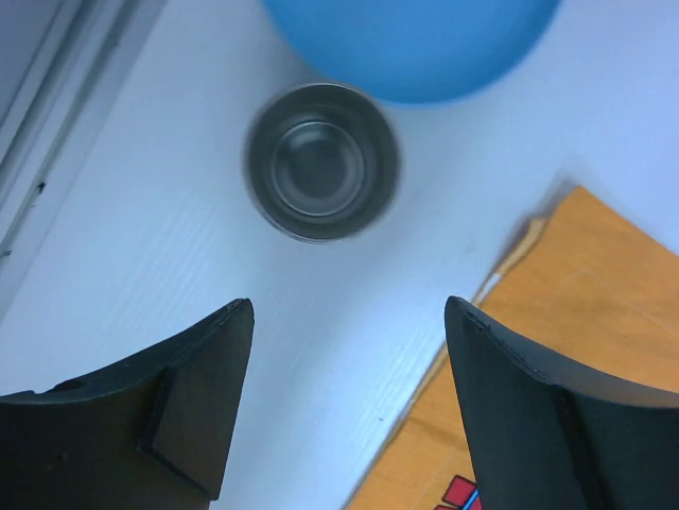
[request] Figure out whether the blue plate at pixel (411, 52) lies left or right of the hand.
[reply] right
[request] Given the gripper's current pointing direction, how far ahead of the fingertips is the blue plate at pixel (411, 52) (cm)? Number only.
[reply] 19.4
